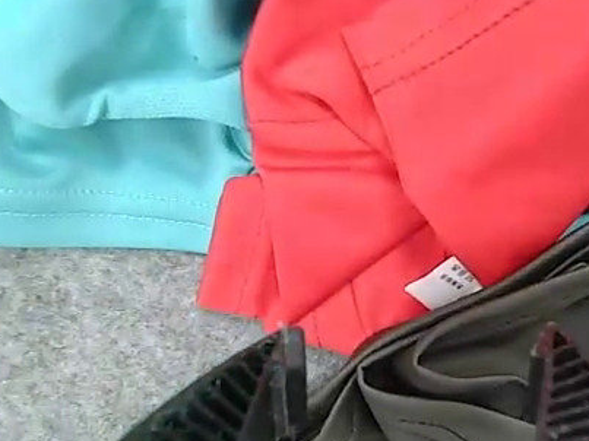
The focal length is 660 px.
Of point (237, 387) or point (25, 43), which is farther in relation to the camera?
point (25, 43)

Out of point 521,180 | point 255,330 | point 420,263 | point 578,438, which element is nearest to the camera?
point 578,438

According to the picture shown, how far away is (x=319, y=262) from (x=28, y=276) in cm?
9.5

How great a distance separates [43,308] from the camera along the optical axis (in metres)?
0.216

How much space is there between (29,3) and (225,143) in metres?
0.059

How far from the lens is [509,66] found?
0.142 meters

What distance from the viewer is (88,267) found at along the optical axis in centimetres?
21.2

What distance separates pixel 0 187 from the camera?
0.615ft

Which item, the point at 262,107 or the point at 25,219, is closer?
the point at 262,107

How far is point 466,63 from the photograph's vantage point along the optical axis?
0.147m

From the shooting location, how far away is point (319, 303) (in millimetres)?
194

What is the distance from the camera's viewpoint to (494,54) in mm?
143

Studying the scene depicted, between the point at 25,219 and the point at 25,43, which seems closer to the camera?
the point at 25,43

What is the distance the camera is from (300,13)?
0.159 meters

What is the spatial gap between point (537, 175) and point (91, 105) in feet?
0.366

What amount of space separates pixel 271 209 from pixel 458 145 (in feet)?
0.174

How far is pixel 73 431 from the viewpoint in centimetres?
22.6

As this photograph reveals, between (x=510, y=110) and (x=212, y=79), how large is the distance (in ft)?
0.249

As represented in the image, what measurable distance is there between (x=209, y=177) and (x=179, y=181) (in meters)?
0.010

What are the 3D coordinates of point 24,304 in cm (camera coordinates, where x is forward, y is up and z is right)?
(21.6, -2.7, -8.5)

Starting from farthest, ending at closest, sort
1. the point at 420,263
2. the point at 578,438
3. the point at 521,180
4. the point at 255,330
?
the point at 255,330
the point at 420,263
the point at 521,180
the point at 578,438

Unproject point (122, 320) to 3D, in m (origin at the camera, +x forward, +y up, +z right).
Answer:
(0.216, -0.032, -0.055)

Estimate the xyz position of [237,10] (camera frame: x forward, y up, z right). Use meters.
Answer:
(0.159, 0.049, -0.013)
